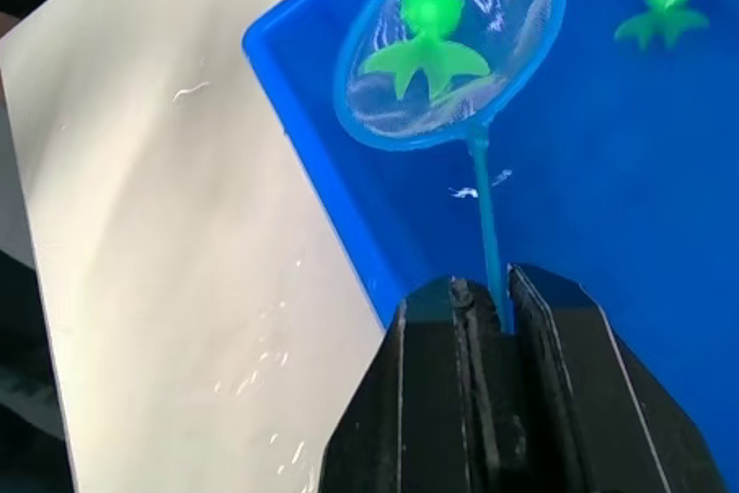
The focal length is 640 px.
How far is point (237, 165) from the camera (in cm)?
37.0
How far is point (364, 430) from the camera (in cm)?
6.2
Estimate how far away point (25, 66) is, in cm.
54.4
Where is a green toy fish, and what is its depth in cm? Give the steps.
Location: (433, 7)
Endpoints: (363, 63), (461, 19)
Span in pixels = sqrt((461 - 363)**2 + (63 - 19)**2) = 107 px
True span ~ 3.2 cm
Distance from the camera = focal length * true span / span in pixels = 640 * 3.2 / 107 = 19.1 cm
